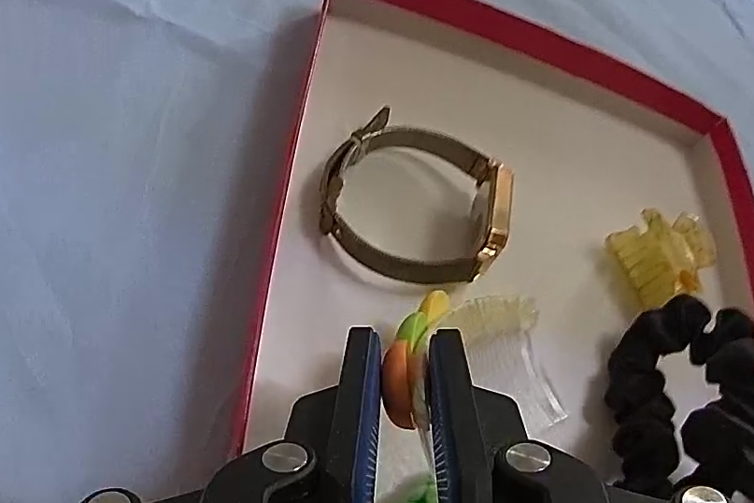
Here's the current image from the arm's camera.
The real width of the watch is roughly 6.1cm.
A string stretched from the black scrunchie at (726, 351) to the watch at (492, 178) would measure 10.0cm.
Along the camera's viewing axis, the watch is 18.6cm out.
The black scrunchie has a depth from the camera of 16.7cm.
